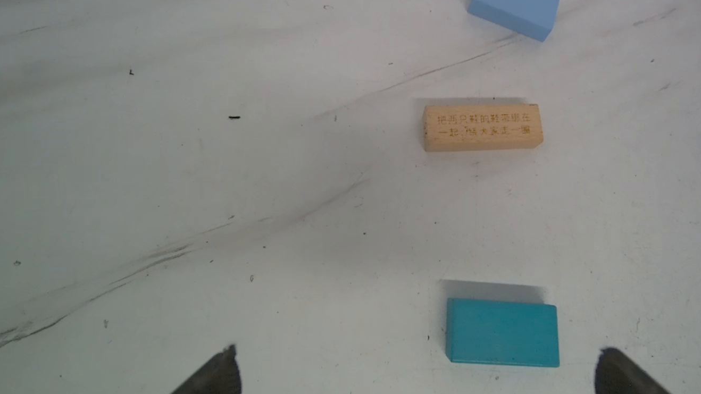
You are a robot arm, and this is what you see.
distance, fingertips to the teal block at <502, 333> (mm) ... 117
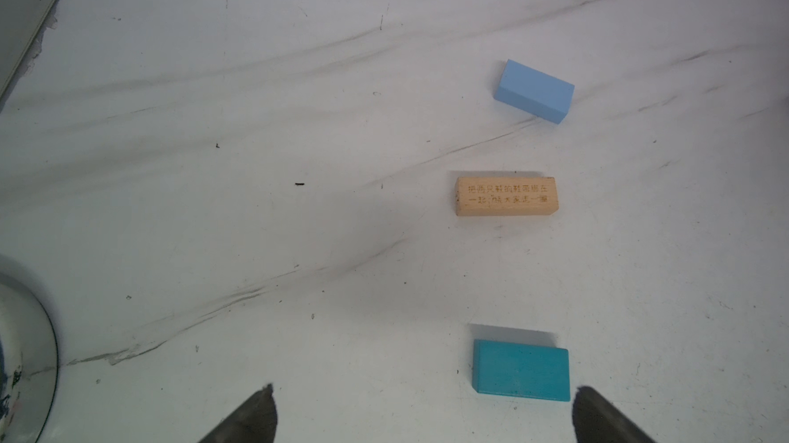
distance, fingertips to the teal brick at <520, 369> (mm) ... 120
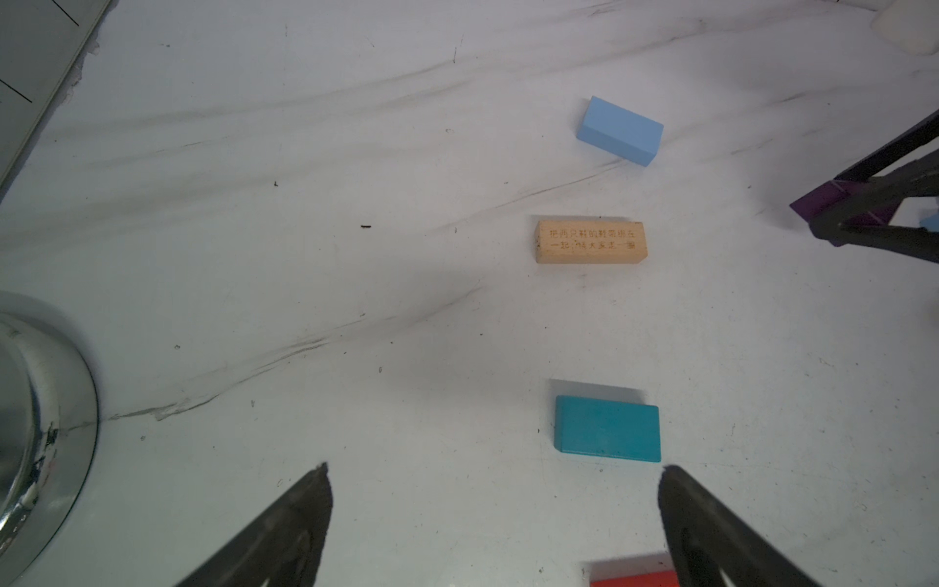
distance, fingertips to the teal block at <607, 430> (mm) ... 122
